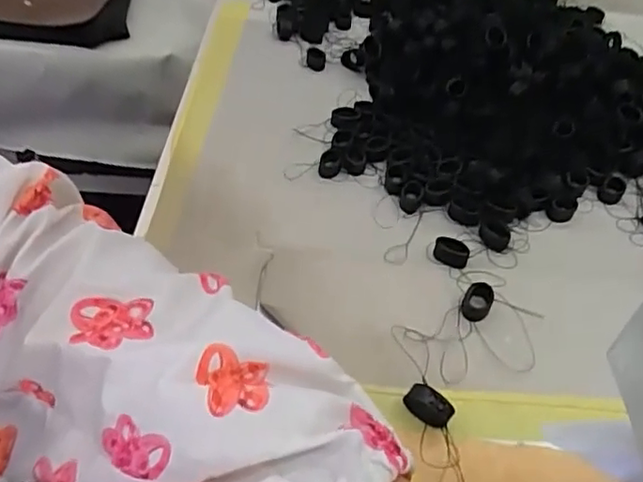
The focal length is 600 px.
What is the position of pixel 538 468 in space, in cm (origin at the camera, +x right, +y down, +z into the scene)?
(9.5, 9.9, 26.3)

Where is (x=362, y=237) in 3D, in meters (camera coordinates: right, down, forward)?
(0.024, -0.002, 0.350)

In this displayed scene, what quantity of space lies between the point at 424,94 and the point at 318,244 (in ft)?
0.55

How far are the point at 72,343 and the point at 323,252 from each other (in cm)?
15.9

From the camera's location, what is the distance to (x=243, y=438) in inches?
7.60

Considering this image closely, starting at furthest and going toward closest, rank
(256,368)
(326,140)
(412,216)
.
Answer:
1. (326,140)
2. (412,216)
3. (256,368)

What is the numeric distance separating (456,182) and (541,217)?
0.06 meters

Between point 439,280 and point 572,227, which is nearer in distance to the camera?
point 439,280

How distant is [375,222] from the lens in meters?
0.35

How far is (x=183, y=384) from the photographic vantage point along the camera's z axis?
200 mm

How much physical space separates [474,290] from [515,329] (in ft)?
0.10

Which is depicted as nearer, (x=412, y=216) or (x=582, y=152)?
(x=412, y=216)

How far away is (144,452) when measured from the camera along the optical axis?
7.55 inches

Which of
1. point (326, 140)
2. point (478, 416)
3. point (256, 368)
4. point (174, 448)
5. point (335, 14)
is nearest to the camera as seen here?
point (174, 448)

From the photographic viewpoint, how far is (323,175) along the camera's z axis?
1.282 ft

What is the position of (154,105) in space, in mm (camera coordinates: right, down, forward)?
(-184, -150, 668)

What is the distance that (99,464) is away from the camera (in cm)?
20.0

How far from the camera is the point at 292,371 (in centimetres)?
22.2

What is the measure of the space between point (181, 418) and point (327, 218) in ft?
0.63

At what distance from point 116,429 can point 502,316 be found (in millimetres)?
202

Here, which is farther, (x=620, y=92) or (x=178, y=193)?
(x=620, y=92)

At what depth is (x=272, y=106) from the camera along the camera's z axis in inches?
17.05

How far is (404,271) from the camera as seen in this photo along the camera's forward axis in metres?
0.34
